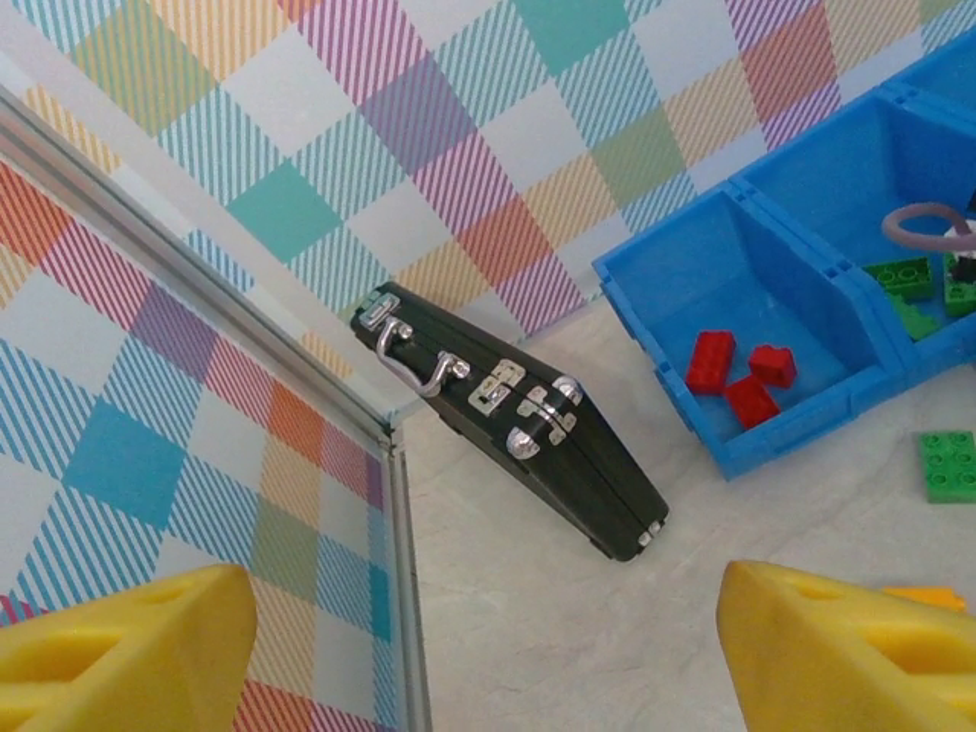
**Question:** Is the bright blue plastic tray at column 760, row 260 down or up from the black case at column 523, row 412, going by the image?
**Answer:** Up.

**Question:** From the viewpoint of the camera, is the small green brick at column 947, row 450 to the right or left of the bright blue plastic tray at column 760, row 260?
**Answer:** Right.

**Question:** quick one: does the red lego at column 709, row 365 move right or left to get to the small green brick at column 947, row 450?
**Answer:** Right.

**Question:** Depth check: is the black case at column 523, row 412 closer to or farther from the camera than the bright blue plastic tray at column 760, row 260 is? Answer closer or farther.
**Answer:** Closer.

